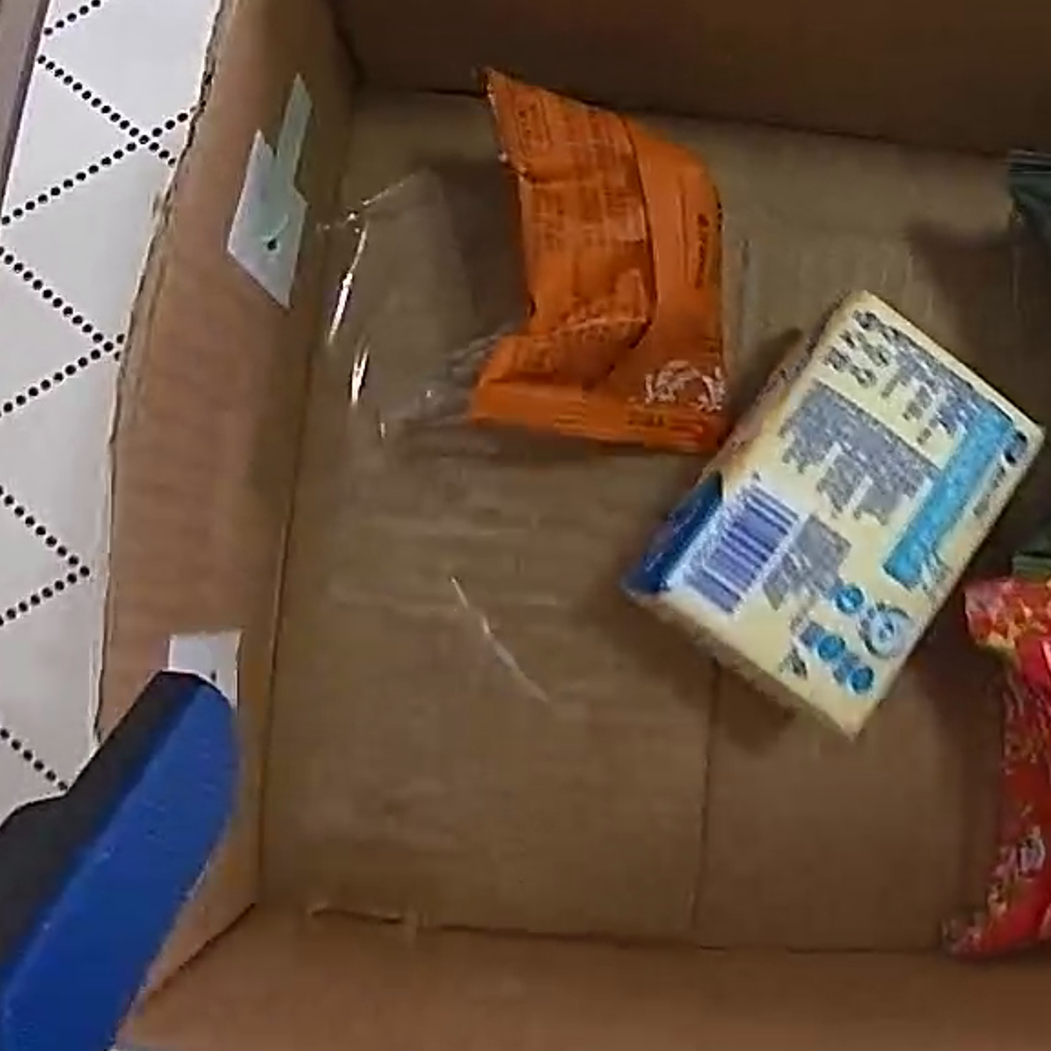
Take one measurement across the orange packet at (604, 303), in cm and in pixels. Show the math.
Real size ≈ 8.0 cm
Opposite edges: (597, 440), (615, 116)
Apparent size = √((615 - 597)² + (440 - 116)²) = 324 px
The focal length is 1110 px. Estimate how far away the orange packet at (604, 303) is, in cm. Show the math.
Depth = focal length × real size / apparent size = 1110 × 8.0 / 324 = 27.4 cm
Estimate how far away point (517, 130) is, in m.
0.269
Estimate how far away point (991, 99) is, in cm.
29.7
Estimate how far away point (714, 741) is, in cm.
29.3
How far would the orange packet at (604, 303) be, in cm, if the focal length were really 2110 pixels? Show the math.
Depth = focal length × real size / apparent size = 2110 × 8.0 / 324 = 52.1 cm
